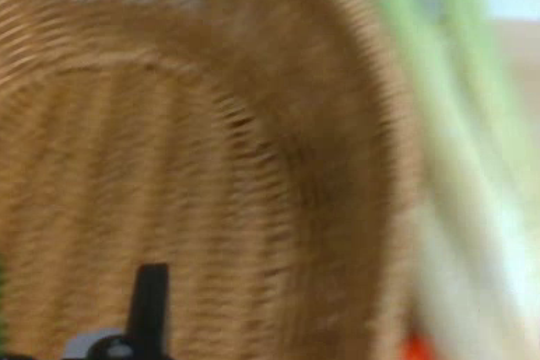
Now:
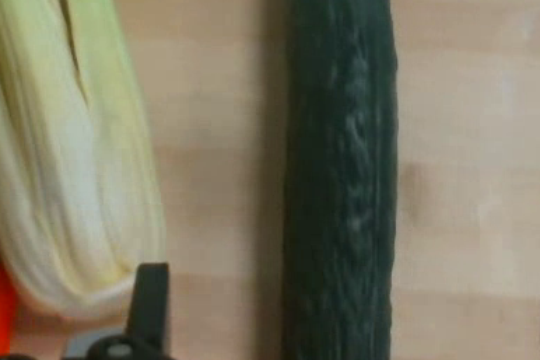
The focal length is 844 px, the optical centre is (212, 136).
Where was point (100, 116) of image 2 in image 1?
[528, 196]
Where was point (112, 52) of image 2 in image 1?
[526, 133]
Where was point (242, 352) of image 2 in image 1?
out of view
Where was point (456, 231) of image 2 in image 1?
out of view
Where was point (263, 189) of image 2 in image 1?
out of view
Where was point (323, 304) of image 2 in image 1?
out of view
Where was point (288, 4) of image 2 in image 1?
out of view
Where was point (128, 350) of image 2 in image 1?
on the gripper
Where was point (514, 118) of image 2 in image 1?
out of view
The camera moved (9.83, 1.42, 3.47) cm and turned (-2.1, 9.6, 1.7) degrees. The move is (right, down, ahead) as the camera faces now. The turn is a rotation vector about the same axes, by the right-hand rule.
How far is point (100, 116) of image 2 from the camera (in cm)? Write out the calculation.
Same point in image 1: (528, 196)
Lens distortion: small
Without the rotation = (528, 196) rotated by (2.1, -9.6, -1.7) degrees = (376, 156)
Shift in x = 376 - 100 = 276 px
Pixels from centre = 376 - 212 = 164 px
Depth = (focal length * move right - pixels from centre * move ahead) / shift = (844 * 9.83 - 164 * 3.47) / 276 = (8296.52 - 569.08) / 276 = 7727.44 / 276 = 28.0 cm
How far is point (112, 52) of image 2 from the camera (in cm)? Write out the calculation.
Same point in image 1: (526, 133)
Lens distortion: small
Without the rotation = (526, 133) rotated by (2.1, -9.6, -1.7) degrees = (373, 96)
Shift in x = 373 - 112 = 261 px
Pixels from centre = 373 - 212 = 161 px
Depth = (focal length * move right - pixels from centre * move ahead) / shift = (844 * 9.83 - 161 * 3.47) / 261 = (8296.52 - 558.67) / 261 = 7737.85 / 261 = 29.6 cm
